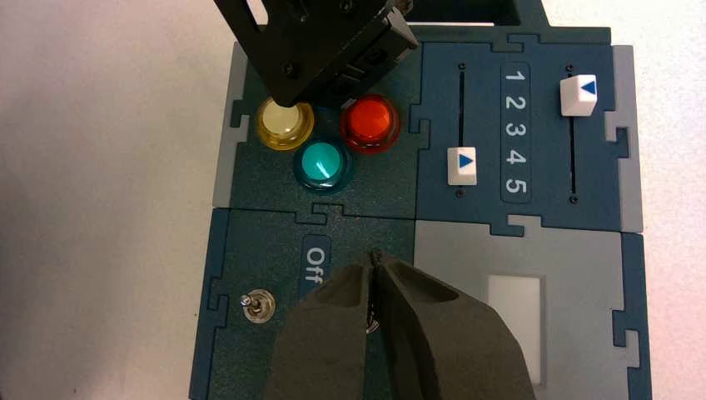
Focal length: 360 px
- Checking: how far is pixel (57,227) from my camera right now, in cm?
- 28.9 cm
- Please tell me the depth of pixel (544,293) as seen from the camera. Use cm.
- 16.8 cm
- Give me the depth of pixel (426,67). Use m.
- 0.190 m
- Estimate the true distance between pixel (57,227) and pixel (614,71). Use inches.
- 15.9 in
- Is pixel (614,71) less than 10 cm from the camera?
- no
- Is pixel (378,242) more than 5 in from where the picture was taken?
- yes
